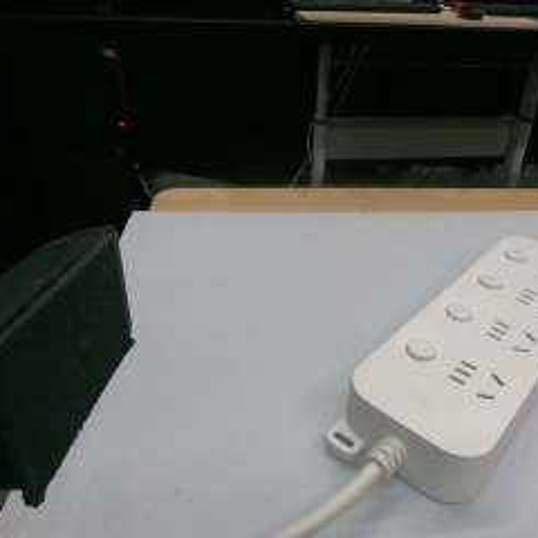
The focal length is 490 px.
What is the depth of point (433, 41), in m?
1.133
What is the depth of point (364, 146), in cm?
189.5
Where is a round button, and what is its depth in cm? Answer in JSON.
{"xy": [420, 346], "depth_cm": 24.4}
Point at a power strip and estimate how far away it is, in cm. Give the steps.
Location: (447, 386)
Opposite edges: (404, 326), (532, 401)
Span in the image = sqrt((532 - 404)**2 + (401 - 326)**2) = 148 px
Physical span ~ 7.0 cm
Distance = focal length * physical span / span in the image = 490 * 7.0 / 148 = 23.2 cm
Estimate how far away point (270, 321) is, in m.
0.308
